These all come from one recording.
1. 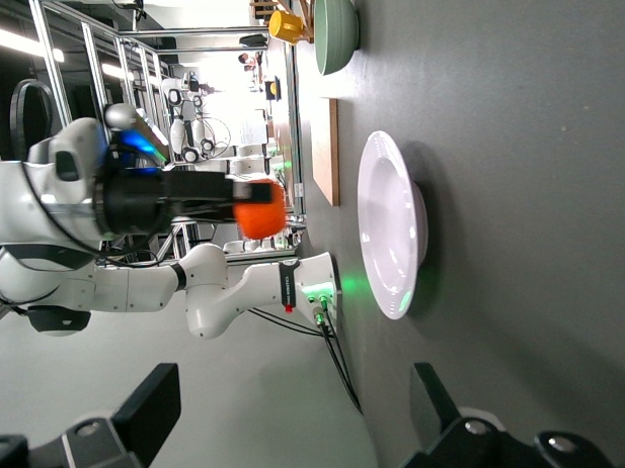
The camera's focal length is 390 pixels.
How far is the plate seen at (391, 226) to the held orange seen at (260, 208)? about 0.199 meters
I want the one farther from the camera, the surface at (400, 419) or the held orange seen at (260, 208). the surface at (400, 419)
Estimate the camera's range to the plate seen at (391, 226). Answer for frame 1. about 0.503 meters
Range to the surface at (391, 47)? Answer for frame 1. about 0.475 meters
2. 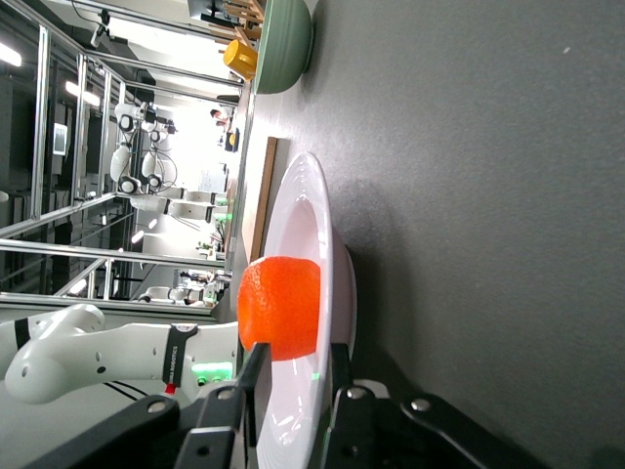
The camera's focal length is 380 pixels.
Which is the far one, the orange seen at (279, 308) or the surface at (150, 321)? the surface at (150, 321)
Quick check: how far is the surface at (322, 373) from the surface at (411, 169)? about 0.100 meters
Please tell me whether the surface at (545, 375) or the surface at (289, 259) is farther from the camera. the surface at (289, 259)
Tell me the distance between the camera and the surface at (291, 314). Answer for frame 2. about 0.195 meters
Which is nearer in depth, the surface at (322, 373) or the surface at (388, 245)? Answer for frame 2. the surface at (322, 373)
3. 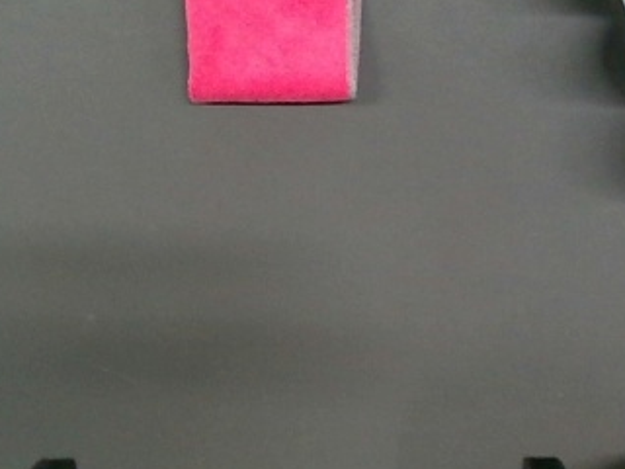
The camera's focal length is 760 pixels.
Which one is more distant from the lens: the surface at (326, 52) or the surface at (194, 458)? the surface at (194, 458)
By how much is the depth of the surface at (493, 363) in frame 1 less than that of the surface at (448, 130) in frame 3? 0.258 meters
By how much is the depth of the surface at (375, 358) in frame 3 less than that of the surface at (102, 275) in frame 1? 0.297 meters
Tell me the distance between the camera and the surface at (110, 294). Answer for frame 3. about 0.616 meters
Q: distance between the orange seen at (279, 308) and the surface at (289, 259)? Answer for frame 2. about 0.035 meters
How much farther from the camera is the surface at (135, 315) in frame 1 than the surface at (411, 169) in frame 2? 1.142 meters
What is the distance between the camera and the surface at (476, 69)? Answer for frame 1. about 0.298 meters
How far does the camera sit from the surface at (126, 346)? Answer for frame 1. about 1.149 meters
